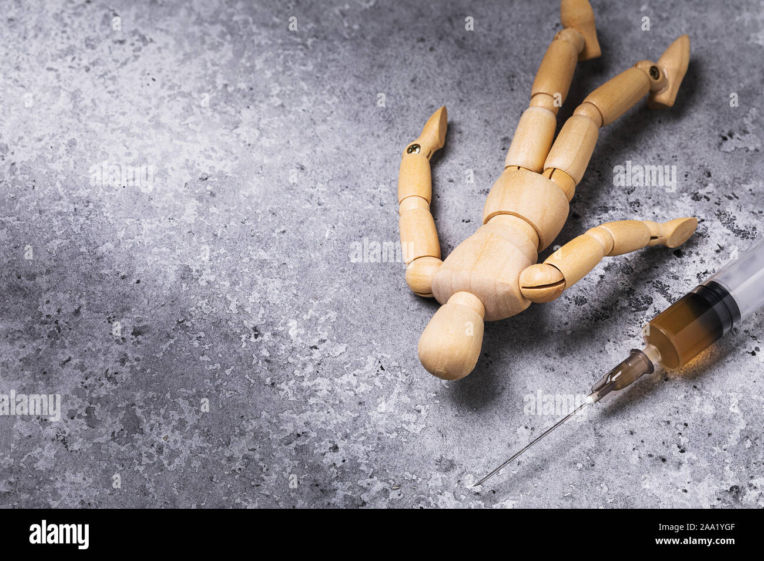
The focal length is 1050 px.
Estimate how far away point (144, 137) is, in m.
0.30
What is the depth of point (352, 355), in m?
0.28
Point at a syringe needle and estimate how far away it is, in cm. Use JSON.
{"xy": [535, 441], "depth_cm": 26.0}
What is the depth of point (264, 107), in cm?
30.6
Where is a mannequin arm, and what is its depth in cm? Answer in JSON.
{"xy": [419, 206], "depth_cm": 28.0}
